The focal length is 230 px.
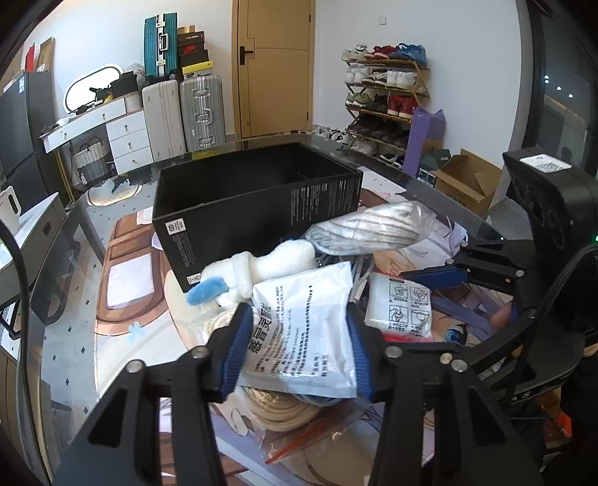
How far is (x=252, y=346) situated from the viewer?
106 mm

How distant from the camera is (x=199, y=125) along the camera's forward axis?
4.953 ft

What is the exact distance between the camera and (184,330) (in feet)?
0.48

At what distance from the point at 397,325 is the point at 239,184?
8.80 inches

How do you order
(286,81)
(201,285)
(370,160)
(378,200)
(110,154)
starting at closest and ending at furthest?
(201,285), (378,200), (370,160), (110,154), (286,81)

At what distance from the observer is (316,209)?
191 mm

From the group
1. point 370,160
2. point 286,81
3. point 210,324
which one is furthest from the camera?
point 286,81

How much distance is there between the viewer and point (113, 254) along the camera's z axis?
8.16 inches

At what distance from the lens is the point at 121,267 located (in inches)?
7.57

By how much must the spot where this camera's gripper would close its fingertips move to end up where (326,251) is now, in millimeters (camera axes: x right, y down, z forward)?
(17, -33, 1)

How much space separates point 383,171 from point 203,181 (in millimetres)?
333

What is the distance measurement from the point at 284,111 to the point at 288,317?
8.660 ft

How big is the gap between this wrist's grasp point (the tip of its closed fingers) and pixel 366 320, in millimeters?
46

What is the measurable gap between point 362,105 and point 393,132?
326mm

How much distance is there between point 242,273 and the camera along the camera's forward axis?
0.15 meters

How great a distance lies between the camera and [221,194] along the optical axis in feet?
0.84

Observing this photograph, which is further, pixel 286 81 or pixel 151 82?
pixel 286 81

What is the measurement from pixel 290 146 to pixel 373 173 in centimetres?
19.2

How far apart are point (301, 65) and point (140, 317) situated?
273.0 cm

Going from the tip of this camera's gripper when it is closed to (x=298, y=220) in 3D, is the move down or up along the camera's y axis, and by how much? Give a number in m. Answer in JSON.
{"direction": "up", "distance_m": 0.058}

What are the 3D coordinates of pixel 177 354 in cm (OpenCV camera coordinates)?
(-8.4, 7.4, 13.2)

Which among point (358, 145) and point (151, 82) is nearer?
point (151, 82)

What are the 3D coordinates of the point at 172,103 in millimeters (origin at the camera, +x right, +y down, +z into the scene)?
(-952, -1100, 1297)

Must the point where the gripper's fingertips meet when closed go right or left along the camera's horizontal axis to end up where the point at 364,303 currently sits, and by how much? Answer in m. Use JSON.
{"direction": "right", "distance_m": 0.045}

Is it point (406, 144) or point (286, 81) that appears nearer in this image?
point (406, 144)

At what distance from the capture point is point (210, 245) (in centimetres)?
16.1

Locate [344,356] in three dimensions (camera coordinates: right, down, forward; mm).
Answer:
(21, 49, 94)
